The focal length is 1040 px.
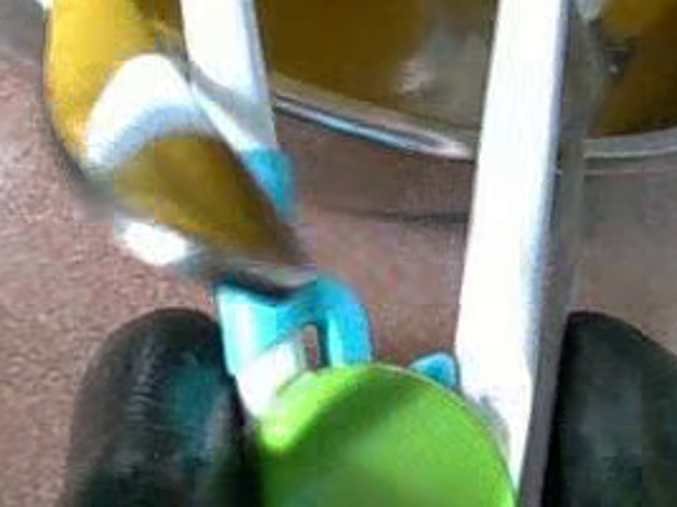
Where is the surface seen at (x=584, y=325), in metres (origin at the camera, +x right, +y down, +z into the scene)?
(0.022, 0.006, 0.091)

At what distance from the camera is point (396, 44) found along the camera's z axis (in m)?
0.182

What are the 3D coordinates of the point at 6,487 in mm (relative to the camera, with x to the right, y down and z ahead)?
(-35, 24, 104)

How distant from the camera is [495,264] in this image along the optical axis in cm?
8.9

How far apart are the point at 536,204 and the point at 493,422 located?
0.019 m

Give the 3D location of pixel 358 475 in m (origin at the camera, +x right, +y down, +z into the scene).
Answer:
(0.002, 0.017, 0.079)

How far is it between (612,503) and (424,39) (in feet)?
0.412

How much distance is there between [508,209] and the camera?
90 mm

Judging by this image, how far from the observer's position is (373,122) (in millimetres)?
101

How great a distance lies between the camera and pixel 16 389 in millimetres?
113

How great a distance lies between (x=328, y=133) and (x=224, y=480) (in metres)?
0.041

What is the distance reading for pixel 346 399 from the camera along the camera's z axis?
0.267 ft

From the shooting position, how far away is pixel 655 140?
14.1cm

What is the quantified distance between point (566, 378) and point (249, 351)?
2.7cm

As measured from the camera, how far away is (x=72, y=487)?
7.6 centimetres

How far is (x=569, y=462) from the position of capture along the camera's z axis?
0.261 feet
